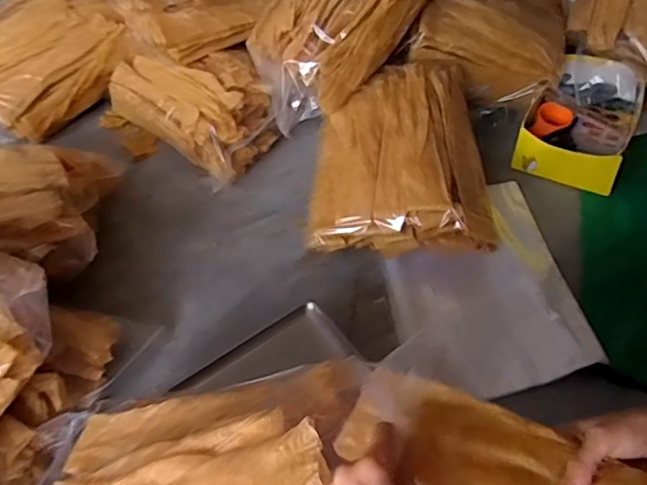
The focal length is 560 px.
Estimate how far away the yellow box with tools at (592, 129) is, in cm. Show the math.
Opposite edges: (601, 57), (558, 183)
Physical size ≈ 30.6 cm
Apparent size = √((601 - 558)² + (183 - 57)²) = 133 px
Distance = focal length · physical size / apparent size = 560 · 30.6 / 133 = 128.8 cm
